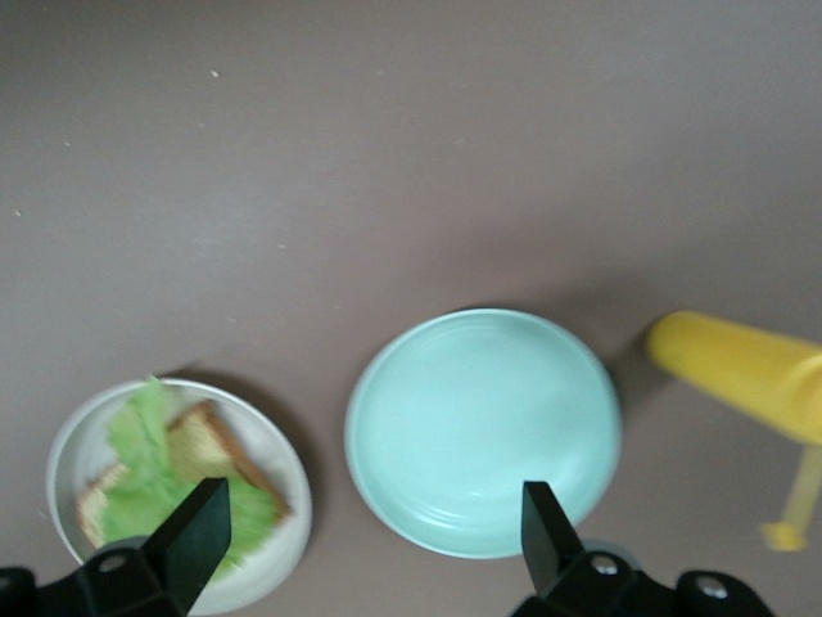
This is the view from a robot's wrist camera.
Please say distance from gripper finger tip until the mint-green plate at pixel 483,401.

The distance separating the mint-green plate at pixel 483,401 from the fingertips is 9.0 inches.

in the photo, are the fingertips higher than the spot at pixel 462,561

Yes.

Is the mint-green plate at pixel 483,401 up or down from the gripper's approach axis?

For pointing at the mint-green plate at pixel 483,401, the required vertical shift in the gripper frame is down.

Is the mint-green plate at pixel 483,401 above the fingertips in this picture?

Yes.

